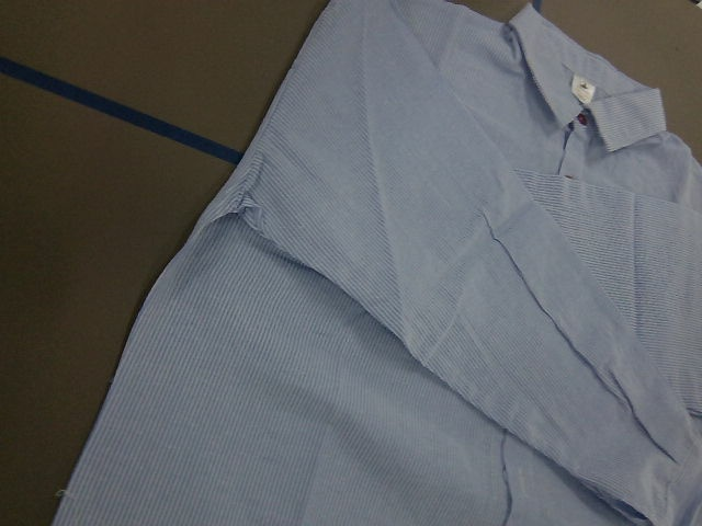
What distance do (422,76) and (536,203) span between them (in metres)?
0.141

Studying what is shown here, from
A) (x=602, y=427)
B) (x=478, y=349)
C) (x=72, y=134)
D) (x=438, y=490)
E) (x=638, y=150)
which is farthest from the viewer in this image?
(x=638, y=150)

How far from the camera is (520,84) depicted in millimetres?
451

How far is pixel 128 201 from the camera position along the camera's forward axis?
0.314 metres

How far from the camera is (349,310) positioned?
35.0 cm

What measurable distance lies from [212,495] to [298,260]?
15.1cm

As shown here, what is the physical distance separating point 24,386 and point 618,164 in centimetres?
49.9

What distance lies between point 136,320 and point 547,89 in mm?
385

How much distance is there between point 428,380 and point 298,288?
0.369 feet

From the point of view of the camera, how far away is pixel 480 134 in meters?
0.420

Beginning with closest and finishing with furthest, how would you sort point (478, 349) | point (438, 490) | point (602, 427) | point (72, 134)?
point (72, 134)
point (438, 490)
point (478, 349)
point (602, 427)

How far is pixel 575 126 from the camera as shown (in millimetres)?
464

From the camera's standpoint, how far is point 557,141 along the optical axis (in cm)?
45.3

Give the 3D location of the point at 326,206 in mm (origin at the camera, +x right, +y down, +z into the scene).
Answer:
(-18, -41, 354)

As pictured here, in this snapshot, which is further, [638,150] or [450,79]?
[638,150]

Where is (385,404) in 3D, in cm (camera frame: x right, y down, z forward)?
(2.3, 9.3, 34.3)

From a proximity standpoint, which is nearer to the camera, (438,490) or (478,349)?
(438,490)

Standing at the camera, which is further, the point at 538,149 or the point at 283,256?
the point at 538,149

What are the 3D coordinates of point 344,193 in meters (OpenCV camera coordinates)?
(-0.005, -0.052, 0.362)

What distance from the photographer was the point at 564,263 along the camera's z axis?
1.390 feet

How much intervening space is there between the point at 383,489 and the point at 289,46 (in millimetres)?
317

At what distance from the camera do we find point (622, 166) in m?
0.479

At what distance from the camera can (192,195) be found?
0.328 meters
